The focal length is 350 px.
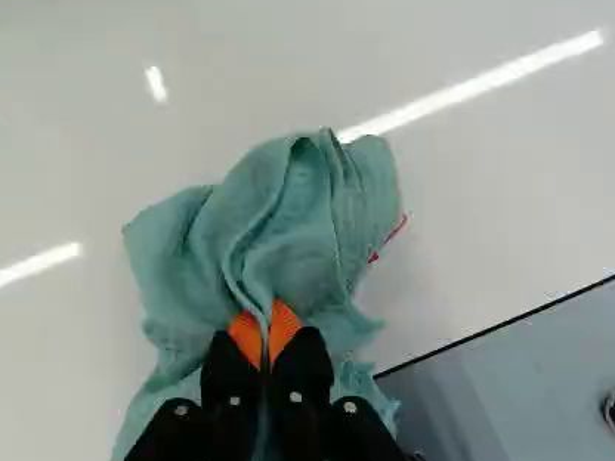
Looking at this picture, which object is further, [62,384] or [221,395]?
[62,384]

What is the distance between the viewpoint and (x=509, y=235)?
23.9cm

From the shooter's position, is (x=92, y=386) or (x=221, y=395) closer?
(x=221, y=395)

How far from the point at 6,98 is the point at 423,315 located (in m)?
0.356

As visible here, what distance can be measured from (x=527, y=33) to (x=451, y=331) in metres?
0.219

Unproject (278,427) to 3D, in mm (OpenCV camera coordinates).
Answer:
(-10, 67, 115)

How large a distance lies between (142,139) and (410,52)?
205 millimetres

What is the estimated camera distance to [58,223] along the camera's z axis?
0.774 feet

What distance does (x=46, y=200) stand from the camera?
0.790 ft

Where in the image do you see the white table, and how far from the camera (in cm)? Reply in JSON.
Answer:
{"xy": [27, 390], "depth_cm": 20.3}

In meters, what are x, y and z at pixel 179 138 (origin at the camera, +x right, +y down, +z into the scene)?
(-0.095, -0.068, 0.256)

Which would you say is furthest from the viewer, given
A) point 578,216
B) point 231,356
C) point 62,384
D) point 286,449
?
point 578,216

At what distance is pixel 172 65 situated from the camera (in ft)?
0.896

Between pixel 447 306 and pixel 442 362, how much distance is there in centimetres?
83.9

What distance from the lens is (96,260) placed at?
22.9 centimetres

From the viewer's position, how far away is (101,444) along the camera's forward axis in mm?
197

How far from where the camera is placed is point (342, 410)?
0.401 ft

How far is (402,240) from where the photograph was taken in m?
0.237

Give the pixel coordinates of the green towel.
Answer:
(272, 222)
